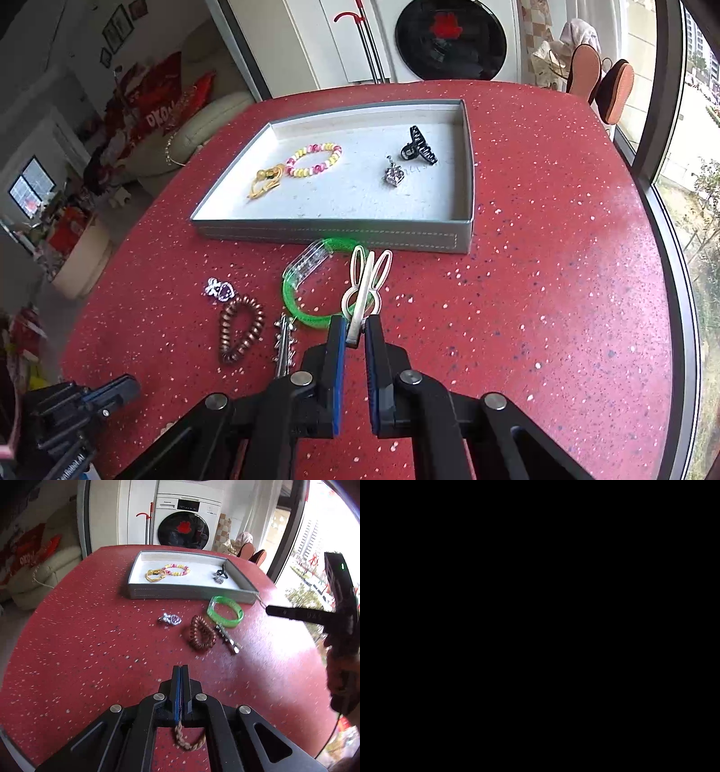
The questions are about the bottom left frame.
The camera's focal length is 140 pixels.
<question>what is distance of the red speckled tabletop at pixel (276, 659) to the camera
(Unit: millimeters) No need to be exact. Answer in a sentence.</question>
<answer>Seen from the camera, the red speckled tabletop at pixel (276, 659) lies at a depth of 215mm.</answer>
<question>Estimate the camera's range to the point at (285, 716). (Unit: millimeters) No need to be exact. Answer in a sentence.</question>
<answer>The image puts the point at (285, 716) at a depth of 145mm.</answer>
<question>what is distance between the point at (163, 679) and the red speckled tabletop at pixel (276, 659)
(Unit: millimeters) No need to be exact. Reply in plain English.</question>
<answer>Straight-line distance, the point at (163, 679) to the red speckled tabletop at pixel (276, 659): 208mm.</answer>
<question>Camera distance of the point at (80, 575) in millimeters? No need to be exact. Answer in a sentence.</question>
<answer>The point at (80, 575) appears at a camera distance of 316mm.</answer>
